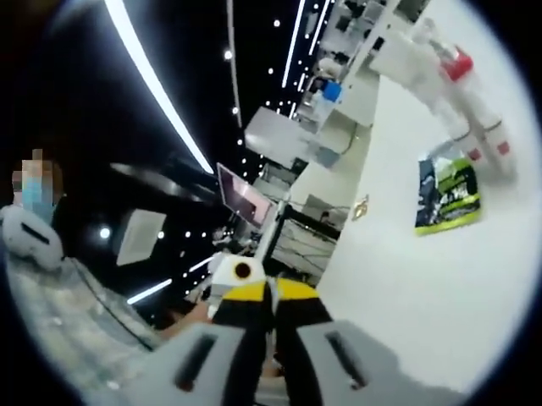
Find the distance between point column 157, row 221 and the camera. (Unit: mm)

Approximately 2459 millimetres.

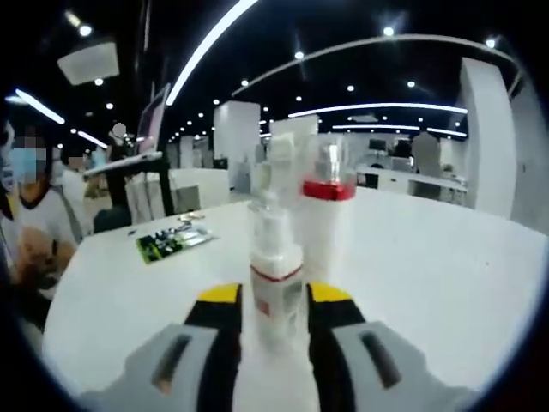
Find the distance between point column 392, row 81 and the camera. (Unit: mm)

Approximately 2457 millimetres.

